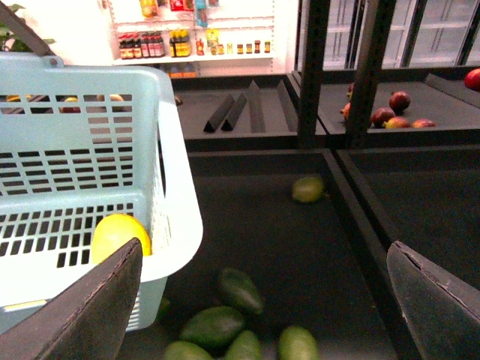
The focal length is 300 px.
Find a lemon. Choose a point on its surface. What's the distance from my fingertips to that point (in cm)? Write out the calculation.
Where the fingertips would meet: at (263, 250), depth ≈ 10.0 cm
Lemon: at (115, 229), depth ≈ 32.5 cm
Ahead = object depth − fingertip depth = 32.5 − 10.0 = 22.5 cm
Right of the fingertips ≈ -14.4 cm
Down from the fingertips ≈ 2.7 cm
Total distance = √(ahead² + right² + down²) = √(22.5² + (-14.4)² + 2.7²) = 26.8 cm
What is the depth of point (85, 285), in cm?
7.5
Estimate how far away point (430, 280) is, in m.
0.079
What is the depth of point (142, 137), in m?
0.404
